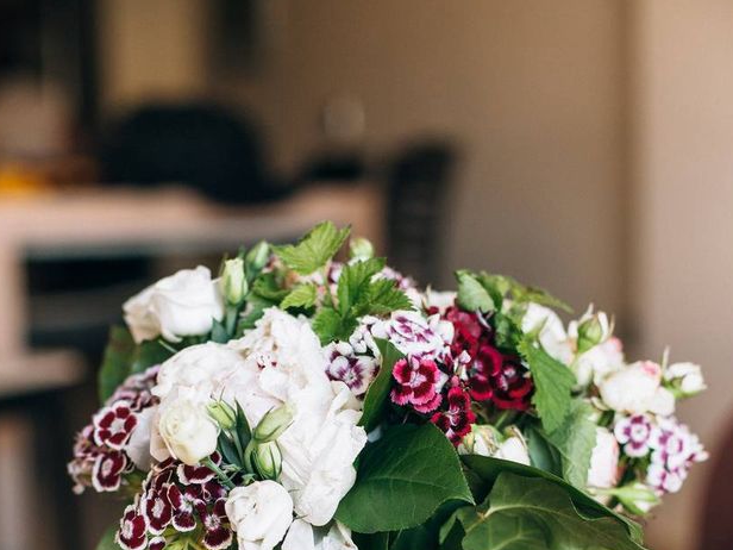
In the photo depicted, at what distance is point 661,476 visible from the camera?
0.61m

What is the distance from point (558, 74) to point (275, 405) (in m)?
2.67

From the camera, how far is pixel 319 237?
61 cm

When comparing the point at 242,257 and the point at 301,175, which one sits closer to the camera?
the point at 242,257

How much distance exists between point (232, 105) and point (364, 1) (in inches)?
50.6

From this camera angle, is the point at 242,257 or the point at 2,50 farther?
the point at 2,50

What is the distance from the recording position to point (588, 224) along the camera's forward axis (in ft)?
9.86

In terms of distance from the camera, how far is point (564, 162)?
3067 mm

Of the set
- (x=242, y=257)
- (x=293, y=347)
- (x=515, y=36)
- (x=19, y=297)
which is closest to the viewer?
(x=293, y=347)

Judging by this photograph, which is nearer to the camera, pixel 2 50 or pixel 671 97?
pixel 671 97

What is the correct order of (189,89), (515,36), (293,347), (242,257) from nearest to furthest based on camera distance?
(293,347) → (242,257) → (515,36) → (189,89)

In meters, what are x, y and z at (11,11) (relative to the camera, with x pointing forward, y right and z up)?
(5.64, -1.94, 1.44)

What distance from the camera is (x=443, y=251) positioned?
2.96m

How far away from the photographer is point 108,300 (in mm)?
2701

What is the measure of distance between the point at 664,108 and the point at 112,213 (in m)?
1.42

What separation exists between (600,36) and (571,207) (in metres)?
0.50

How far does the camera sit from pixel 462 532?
0.51m

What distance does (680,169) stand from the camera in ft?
8.44

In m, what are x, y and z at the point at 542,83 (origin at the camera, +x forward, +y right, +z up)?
(3.10, 0.53, 0.58)

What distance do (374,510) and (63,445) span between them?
8.01ft

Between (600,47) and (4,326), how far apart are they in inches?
69.0

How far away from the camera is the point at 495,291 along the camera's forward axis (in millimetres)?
612

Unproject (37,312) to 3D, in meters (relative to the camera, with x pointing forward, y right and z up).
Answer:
(2.59, -0.83, -0.09)
